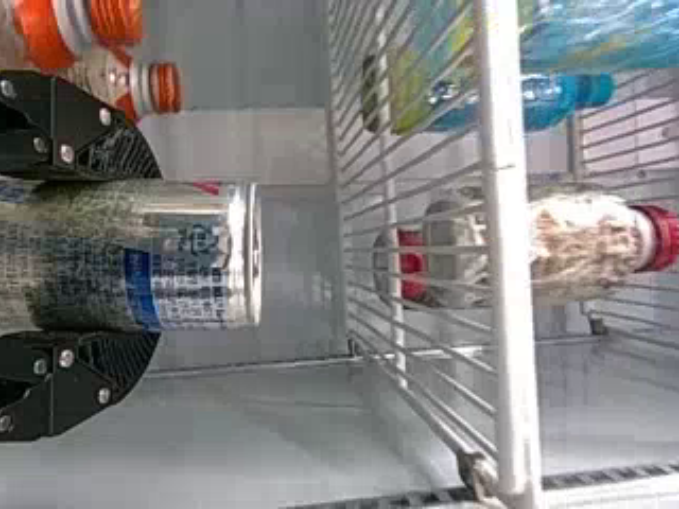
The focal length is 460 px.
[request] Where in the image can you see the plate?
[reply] I'd need a view that shows the plate, and this one doesn't.
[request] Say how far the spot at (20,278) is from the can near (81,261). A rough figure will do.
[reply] 21mm
